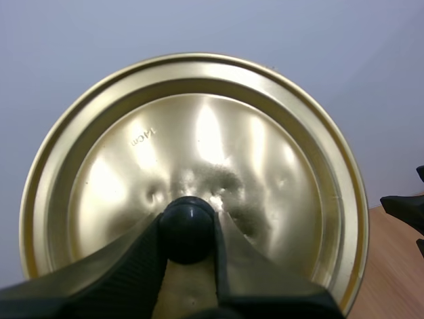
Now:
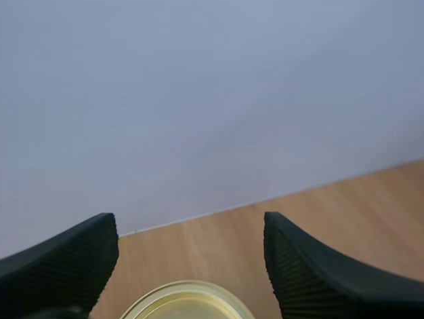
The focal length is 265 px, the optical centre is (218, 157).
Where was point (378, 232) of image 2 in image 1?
[408, 252]
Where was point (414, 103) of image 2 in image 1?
[419, 139]
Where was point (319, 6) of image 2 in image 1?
[310, 91]
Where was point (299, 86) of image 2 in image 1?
hidden
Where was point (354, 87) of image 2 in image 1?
[356, 134]
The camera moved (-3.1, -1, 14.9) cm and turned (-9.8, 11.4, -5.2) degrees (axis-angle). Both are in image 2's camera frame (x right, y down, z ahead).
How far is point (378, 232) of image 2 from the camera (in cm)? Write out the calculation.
In image 1: (408, 252)
Lens distortion: small
With the camera's turn undone = (408, 252) rotated by (9.8, -11.4, 5.2) degrees = (325, 208)
Shift in x = 325 - 378 = -53 px
Pixels from centre = 325 - 218 = 107 px
Depth = (focal length * move right - pixels from centre * move ahead) / shift = (265 * (-3.1) - 107 * 14.9) / (-53) = (-821.5 - 1594.3) / (-53) = -2415.8 / (-53) = 45.6 cm
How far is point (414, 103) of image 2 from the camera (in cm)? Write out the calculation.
In image 1: (419, 139)
Lens distortion: small
With the camera's turn undone = (419, 139) rotated by (9.8, -11.4, 5.2) degrees = (351, 112)
Shift in x = 351 - 414 = -63 px
Pixels from centre = 351 - 218 = 133 px
Depth = (focal length * move right - pixels from centre * move ahead) / shift = (265 * (-3.1) - 133 * 14.9) / (-63) = (-821.5 - 1981.7) / (-63) = -2803.2 / (-63) = 44.5 cm
